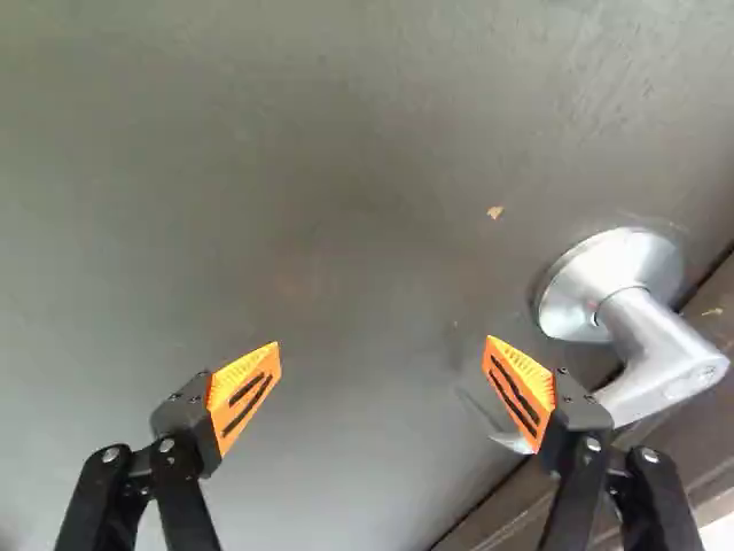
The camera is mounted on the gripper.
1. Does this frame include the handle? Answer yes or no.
Yes.
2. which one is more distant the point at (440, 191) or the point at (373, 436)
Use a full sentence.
Between the point at (440, 191) and the point at (373, 436), the object deeper in the scene is the point at (373, 436).
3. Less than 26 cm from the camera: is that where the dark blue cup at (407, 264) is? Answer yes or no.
I can't answer that: there isn't a dark blue cup in the photo.
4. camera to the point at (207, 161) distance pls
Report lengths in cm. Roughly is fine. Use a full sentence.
The point at (207, 161) has a depth from the camera of 13 cm.
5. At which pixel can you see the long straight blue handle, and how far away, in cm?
I don't see any long straight blue handle in this image.
